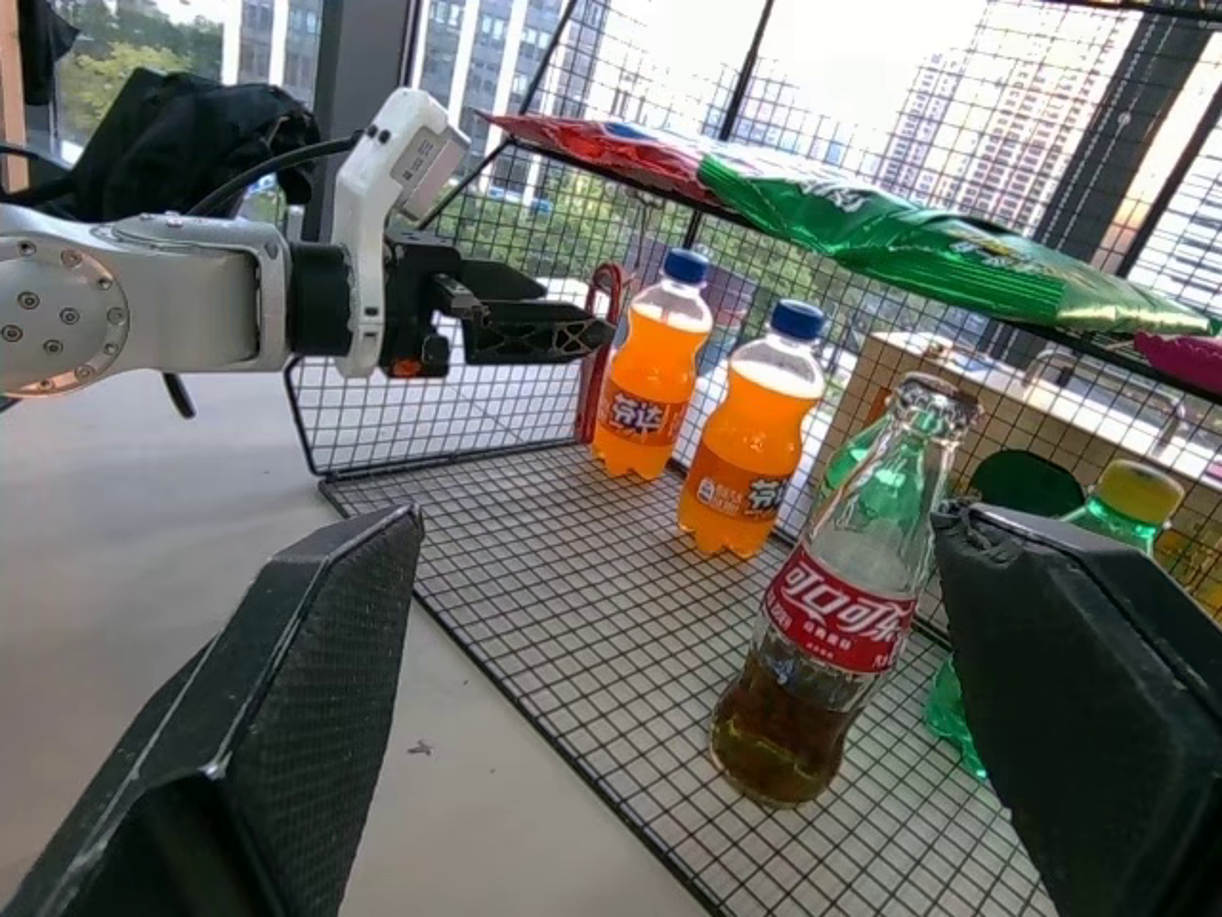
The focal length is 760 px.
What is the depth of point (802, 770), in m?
0.298
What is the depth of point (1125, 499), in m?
0.309
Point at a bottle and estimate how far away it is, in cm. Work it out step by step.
Pixel: (749, 453)
Opposite edges: (713, 551), (802, 303)
Span in pixels = √((802 − 713)² + (551 − 303)²) = 263 px
Real span ≈ 15.7 cm
Distance = focal length × real span / span in pixels = 760 × 15.7 / 263 = 45.4 cm
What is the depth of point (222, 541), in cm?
35.6
